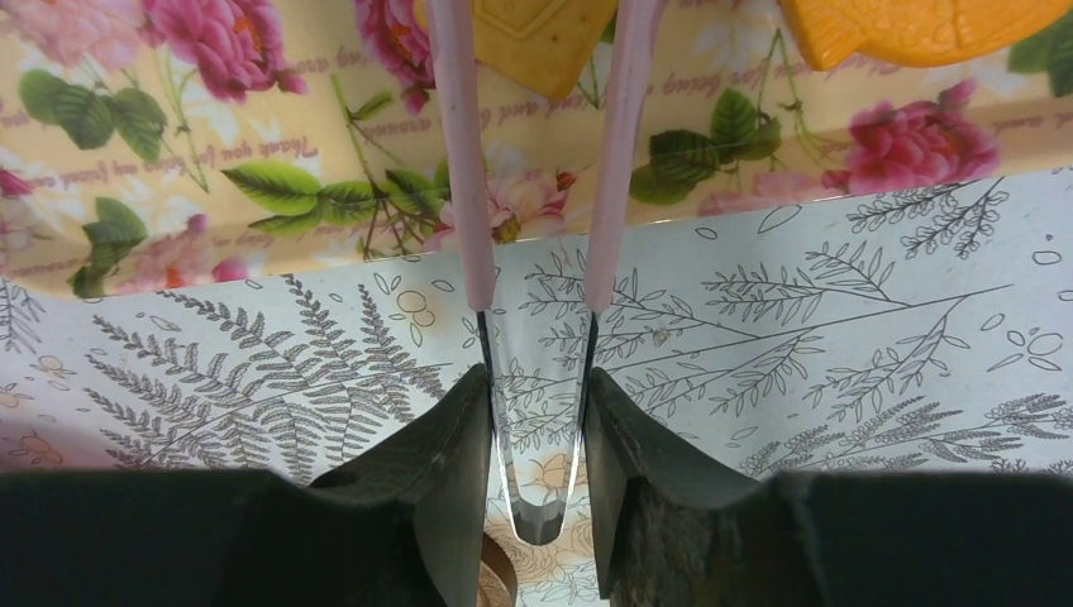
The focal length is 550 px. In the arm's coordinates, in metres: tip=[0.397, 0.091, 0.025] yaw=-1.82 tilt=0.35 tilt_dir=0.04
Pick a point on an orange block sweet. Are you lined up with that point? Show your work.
Orange block sweet: pixel (910, 32)
Spot straight below the gripper: (545, 338)
Gap right in the image ≈ 0.068 m
Gap up in the image ≈ 0.085 m
Image right, in the arm's axes = (cos(yaw), sin(yaw)) = (cos(-1.82), sin(-1.82)) = (-0.247, -0.969)
Image up, in the arm's axes = (-sin(yaw), cos(yaw)) = (0.969, -0.247)
Move = gap right × image right + gap up × image up = 0.068 × (-0.247, -0.969) + 0.085 × (0.969, -0.247) = (0.066, -0.087) m
Target = tip + move = (0.397, 0.091) + (0.066, -0.087) = (0.463, 0.004) m
Length of the move = √(0.066² + (-0.087)²) = 0.109 m
Lined up (within 0.02 m)? 0.109 ≥ 0.02, so no
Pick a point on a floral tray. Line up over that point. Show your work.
Floral tray: pixel (222, 142)
Spot straight below the gripper: (545, 338)
Gap right in the image ≈ -0.082 m
Gap up in the image ≈ 0.059 m
Image right, in the arm's axes = (cos(yaw), sin(yaw)) = (cos(-1.82), sin(-1.82)) = (-0.247, -0.969)
Image up, in the arm's axes = (-sin(yaw), cos(yaw)) = (0.969, -0.247)
Move = gap right × image right + gap up × image up = -0.082 × (-0.247, -0.969) + 0.059 × (0.969, -0.247) = (0.077, 0.065) m
Target = tip + move = (0.397, 0.091) + (0.077, 0.065) = (0.474, 0.156) m
Length of the move = √(0.077² + 0.065²) = 0.101 m
Already lined up (within 0.02 m)? 0.101 ≥ 0.02, so no
